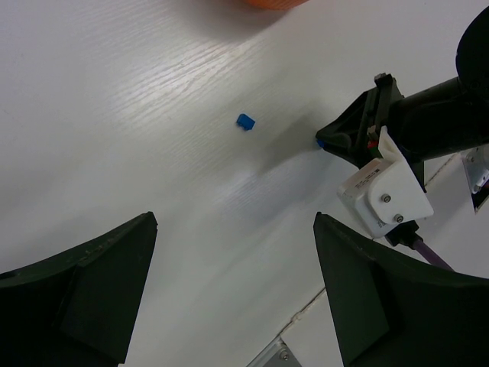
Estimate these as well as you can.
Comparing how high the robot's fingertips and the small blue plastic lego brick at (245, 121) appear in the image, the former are lower.
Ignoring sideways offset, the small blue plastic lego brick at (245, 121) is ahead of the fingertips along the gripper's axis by 162 millimetres.
